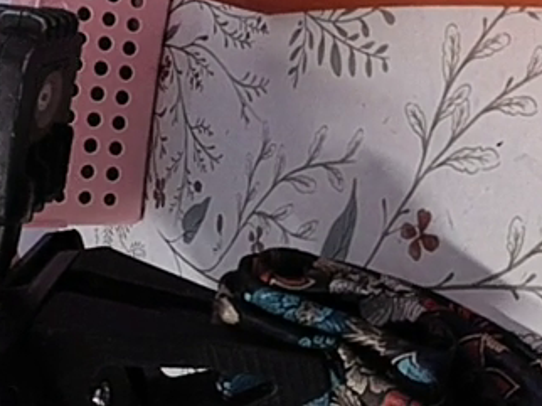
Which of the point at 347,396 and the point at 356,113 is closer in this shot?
the point at 347,396

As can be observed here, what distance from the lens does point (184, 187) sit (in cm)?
29.7

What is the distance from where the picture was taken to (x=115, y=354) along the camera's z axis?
14.1cm

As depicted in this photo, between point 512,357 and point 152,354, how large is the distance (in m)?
0.09

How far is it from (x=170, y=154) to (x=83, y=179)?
2.10 inches

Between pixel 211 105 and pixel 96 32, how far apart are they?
0.09m

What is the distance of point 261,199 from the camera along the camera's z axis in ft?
0.76

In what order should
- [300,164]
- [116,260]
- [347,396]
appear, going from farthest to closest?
[300,164]
[116,260]
[347,396]

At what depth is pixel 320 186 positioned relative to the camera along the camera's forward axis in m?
0.20

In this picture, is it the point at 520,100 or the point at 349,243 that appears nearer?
the point at 520,100

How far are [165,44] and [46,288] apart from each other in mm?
221

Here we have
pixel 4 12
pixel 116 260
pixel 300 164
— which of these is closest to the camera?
pixel 4 12

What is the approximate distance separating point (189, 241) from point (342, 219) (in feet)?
0.38

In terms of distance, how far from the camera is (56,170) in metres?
0.15

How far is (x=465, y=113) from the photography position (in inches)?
5.91

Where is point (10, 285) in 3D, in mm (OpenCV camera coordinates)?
(-81, 24, 165)

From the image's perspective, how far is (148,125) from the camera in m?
0.34

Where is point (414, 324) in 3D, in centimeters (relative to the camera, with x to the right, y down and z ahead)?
(3.5, 2.9, 13.5)

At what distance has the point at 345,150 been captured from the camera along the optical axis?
19.1 centimetres

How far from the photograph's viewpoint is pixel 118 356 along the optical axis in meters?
0.14

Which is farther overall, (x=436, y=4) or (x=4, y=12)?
(x=436, y=4)

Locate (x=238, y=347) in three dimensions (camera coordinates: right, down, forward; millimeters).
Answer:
(-9, 38, 147)

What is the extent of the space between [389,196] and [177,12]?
0.715 ft
